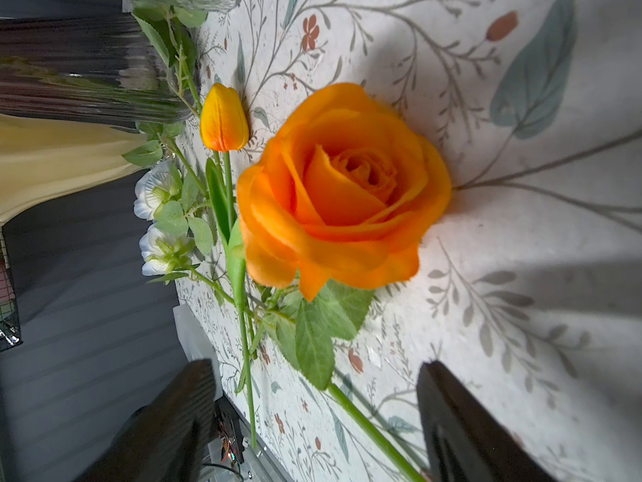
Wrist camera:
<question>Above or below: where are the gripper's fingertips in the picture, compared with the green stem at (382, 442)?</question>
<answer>Above.</answer>
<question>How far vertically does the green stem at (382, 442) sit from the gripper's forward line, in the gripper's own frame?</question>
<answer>Down by 8.8 centimeters.</answer>
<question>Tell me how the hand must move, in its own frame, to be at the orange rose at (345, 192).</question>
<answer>Right by 0.7 centimeters / up by 4.9 centimeters / forward by 2.0 centimeters.</answer>
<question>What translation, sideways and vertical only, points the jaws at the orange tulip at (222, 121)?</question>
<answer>Left by 6.9 centimeters / up by 3.6 centimeters.</answer>
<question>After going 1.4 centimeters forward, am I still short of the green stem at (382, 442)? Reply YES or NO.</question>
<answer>YES.</answer>
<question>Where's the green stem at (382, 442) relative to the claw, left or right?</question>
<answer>Right.</answer>
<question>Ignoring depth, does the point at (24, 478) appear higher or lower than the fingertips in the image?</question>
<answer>Lower.</answer>
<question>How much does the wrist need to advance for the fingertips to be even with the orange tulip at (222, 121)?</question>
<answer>15.5 centimeters.</answer>
